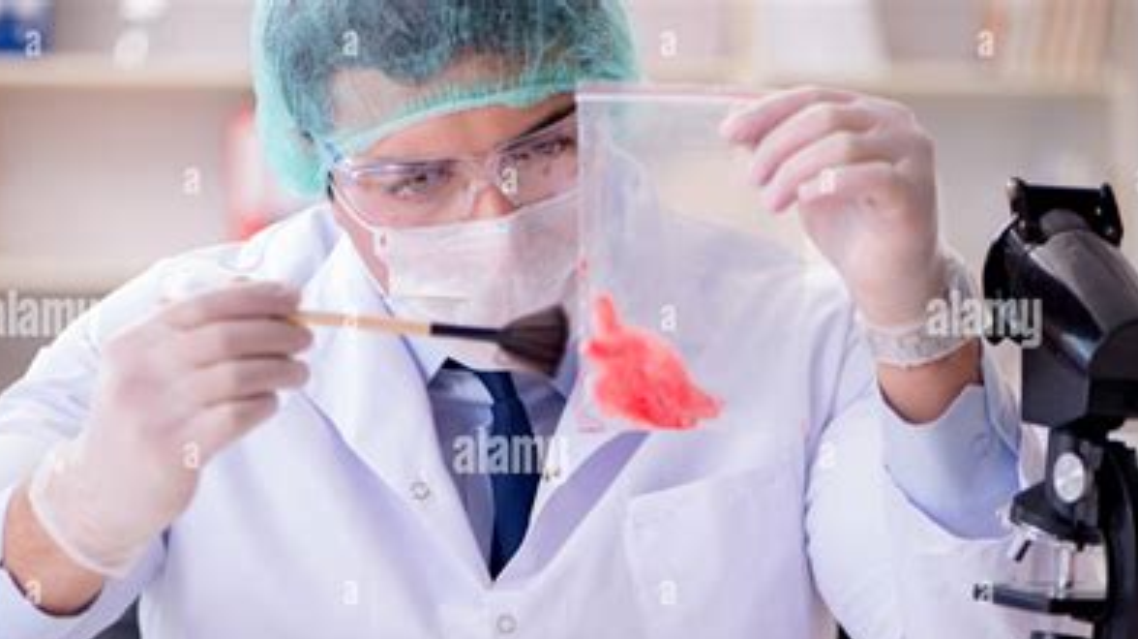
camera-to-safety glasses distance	1.69m
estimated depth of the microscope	1.43m
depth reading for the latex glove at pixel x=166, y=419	1.52m
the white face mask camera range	1.70m
